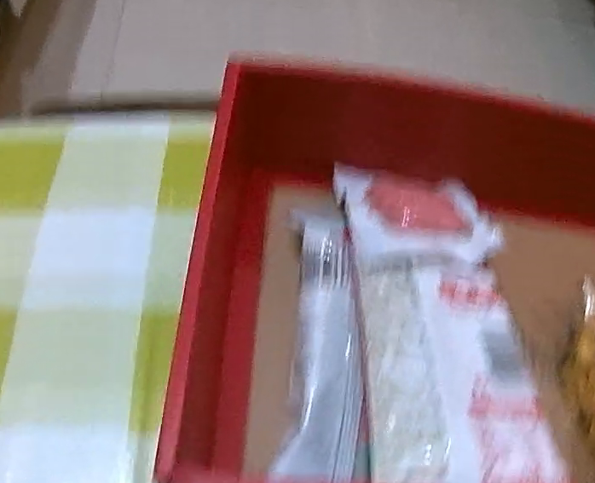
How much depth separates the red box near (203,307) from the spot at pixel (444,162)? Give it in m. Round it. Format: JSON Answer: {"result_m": 0.10}
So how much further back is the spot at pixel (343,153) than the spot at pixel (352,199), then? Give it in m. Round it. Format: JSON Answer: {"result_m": 0.04}
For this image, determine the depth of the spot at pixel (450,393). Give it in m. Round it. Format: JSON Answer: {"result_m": 0.18}
